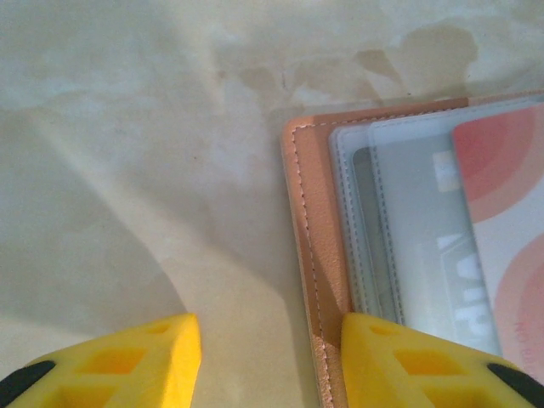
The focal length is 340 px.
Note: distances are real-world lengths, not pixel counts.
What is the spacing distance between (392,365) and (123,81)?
98 millimetres

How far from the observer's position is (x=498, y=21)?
0.351ft

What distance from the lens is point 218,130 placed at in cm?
9.7

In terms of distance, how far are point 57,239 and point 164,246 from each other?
2.9cm

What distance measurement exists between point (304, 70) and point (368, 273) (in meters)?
0.062

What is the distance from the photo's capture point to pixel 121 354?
0.236 ft

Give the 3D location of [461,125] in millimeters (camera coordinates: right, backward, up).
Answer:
(57, -97, 24)

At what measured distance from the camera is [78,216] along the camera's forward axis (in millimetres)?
92

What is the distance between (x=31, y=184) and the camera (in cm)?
9.1

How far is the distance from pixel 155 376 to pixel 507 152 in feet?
0.352

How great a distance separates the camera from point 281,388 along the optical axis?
0.095 metres

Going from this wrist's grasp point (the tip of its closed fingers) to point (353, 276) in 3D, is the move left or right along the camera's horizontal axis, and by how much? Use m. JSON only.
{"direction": "right", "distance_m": 0.024}

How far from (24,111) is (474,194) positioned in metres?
0.128

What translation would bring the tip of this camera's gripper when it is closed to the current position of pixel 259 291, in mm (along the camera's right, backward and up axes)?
(-3, -2, 10)

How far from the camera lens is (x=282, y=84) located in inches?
3.90

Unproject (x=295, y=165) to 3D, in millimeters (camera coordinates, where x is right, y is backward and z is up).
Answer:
(8, -97, 12)

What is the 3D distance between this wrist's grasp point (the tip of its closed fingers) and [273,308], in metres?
0.006

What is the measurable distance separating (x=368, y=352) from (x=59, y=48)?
11.2cm

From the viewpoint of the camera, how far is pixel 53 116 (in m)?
0.092

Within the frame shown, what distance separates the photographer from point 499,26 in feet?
0.350

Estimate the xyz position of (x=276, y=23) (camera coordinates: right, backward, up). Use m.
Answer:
(0.003, -0.100, 0.055)
